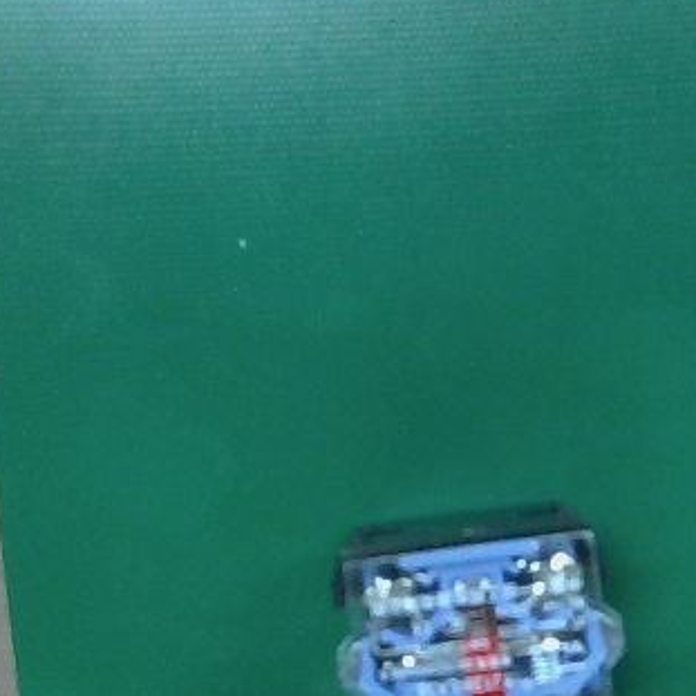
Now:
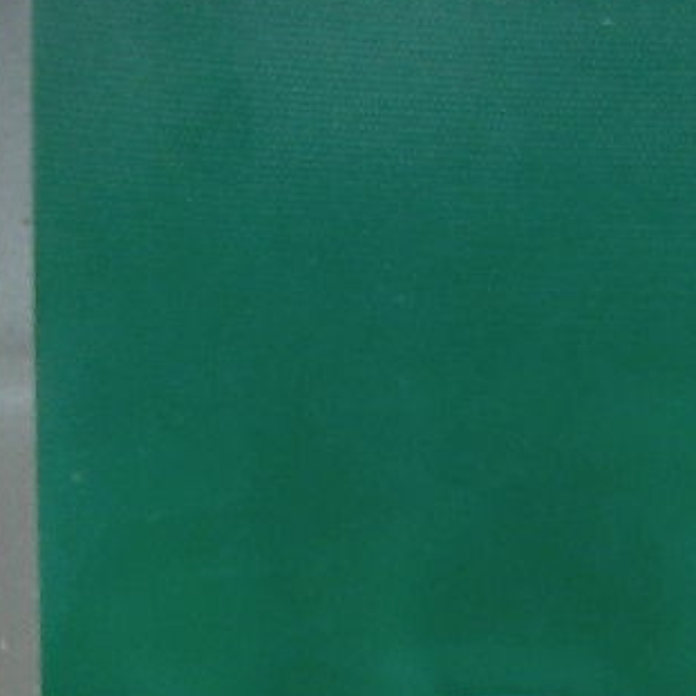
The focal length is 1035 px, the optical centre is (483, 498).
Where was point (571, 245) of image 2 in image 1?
out of view
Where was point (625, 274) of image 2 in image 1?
out of view
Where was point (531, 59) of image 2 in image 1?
out of view
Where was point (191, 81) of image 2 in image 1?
out of view
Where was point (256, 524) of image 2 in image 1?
out of view
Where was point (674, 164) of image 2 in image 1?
out of view
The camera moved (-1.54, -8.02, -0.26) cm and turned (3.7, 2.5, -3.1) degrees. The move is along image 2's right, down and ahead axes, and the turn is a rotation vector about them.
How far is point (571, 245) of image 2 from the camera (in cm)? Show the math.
Match in image 1: out of view, so can't triangulate
Estimated depth ≈ 14.2 cm
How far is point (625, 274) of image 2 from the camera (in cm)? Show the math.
Match in image 1: out of view, so can't triangulate
Estimated depth ≈ 14.3 cm
